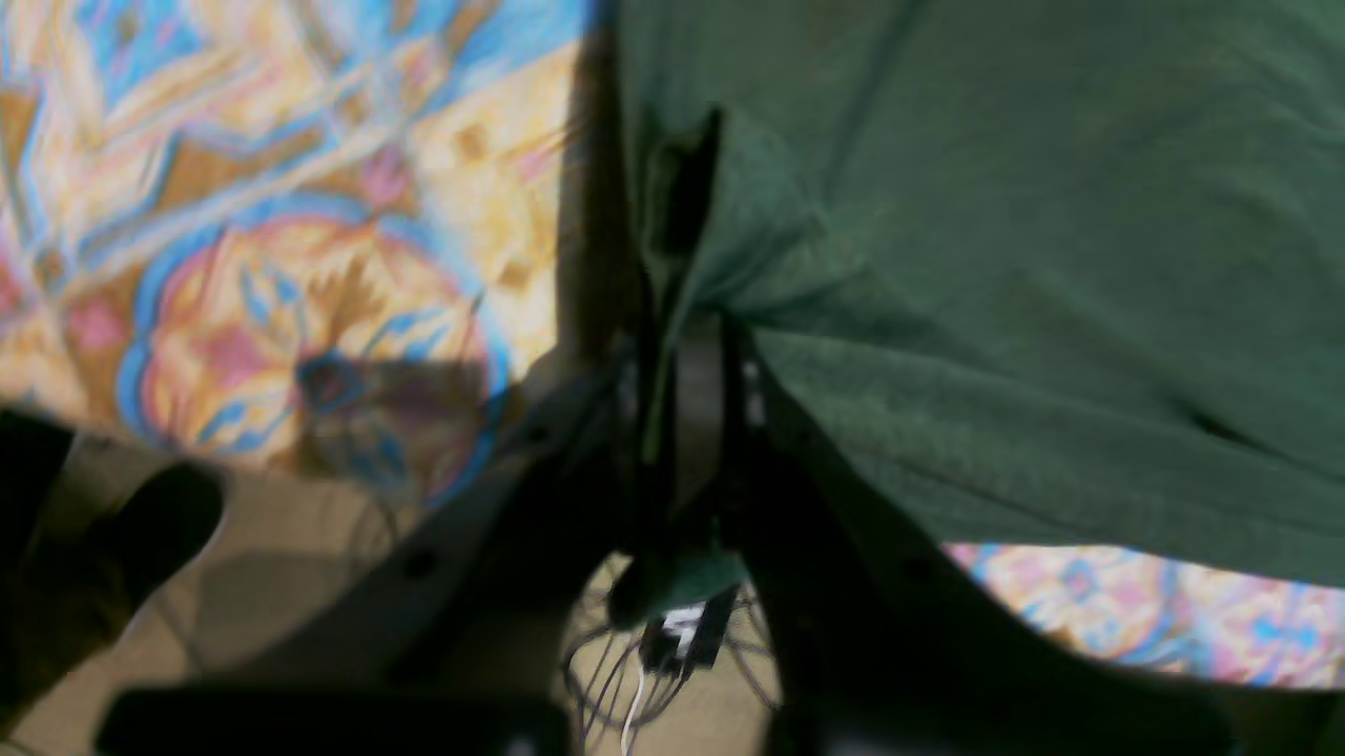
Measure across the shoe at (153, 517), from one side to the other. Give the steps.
Actual size ≈ 11.7 cm
Edge pixels: (134, 494), (191, 561)
Size in pixels = √((191 - 134)² + (561 - 494)²) = 88 px
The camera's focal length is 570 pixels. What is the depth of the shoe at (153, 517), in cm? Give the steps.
Depth = focal length · actual size / size in pixels = 570 · 11.7 / 88 = 75.8 cm
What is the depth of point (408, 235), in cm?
14.1
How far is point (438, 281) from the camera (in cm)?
14.3
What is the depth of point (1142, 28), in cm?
15.1
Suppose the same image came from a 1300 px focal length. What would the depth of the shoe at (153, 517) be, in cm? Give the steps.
Depth = focal length · actual size / size in pixels = 1300 · 11.7 / 88 = 172.8 cm
